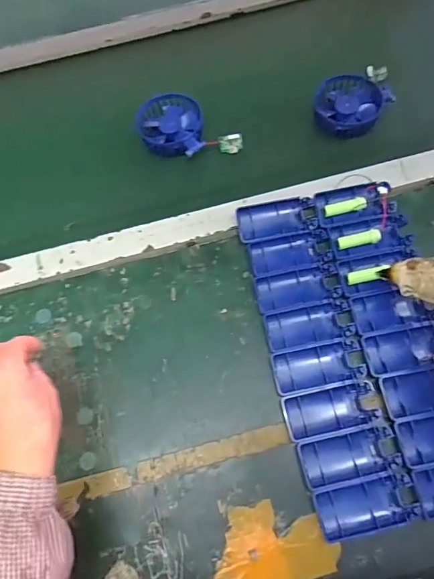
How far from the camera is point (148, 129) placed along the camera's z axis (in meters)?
0.578

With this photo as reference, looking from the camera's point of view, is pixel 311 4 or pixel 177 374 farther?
pixel 311 4

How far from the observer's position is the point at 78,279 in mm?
515

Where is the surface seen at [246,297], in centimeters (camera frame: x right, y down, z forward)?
(3.4, 0.9, 49.4)

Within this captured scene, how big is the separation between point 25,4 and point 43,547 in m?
0.903

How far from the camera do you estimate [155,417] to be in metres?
0.454

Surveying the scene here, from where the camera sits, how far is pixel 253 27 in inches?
27.93

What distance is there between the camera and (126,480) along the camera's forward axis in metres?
0.433

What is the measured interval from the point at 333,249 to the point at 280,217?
0.075 metres

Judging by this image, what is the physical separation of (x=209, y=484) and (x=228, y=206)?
315 millimetres

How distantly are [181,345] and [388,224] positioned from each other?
0.284 m

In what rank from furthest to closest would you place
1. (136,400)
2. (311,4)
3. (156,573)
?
(311,4), (136,400), (156,573)

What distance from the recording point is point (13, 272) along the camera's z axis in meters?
0.521

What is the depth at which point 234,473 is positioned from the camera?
42.7cm

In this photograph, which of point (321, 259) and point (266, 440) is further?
point (321, 259)

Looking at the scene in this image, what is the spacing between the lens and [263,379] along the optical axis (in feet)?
1.492

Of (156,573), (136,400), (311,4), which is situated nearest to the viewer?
(156,573)

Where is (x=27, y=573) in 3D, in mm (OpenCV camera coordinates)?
(-140, 210, 315)

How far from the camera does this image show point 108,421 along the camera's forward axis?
1.492ft

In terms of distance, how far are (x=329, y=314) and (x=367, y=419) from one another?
11.6 centimetres

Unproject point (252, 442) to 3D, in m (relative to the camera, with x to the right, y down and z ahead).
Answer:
(0.036, 0.158, 0.438)

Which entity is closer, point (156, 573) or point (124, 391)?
point (156, 573)

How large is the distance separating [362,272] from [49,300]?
1.202 ft
